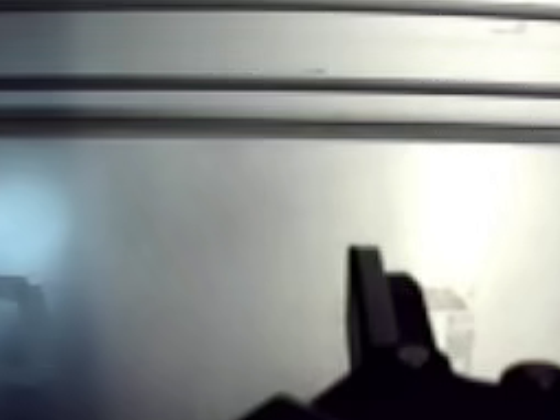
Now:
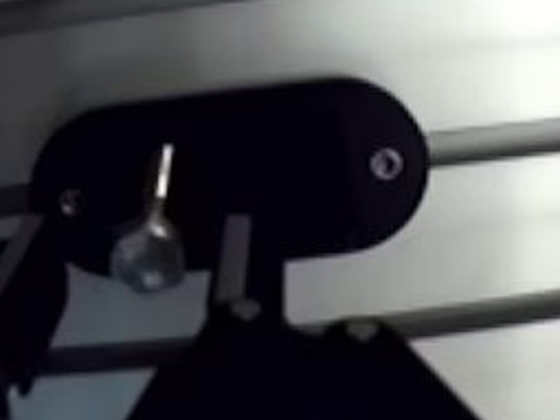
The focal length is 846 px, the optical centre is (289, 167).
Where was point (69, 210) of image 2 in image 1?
out of view
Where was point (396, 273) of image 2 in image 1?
out of view
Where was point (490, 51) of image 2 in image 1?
out of view
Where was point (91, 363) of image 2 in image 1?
[98, 7]
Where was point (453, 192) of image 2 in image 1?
out of view
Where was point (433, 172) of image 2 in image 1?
out of view
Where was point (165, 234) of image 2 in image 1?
out of view
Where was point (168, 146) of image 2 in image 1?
out of view
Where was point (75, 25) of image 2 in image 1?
out of view
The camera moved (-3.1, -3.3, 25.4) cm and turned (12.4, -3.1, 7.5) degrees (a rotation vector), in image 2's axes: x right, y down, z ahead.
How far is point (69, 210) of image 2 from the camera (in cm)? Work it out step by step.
Same point in image 1: out of view, so can't triangulate
Estimated depth ≈ 21.5 cm
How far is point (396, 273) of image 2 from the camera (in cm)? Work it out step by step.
Same point in image 1: out of view, so can't triangulate
Estimated depth ≈ 23.1 cm
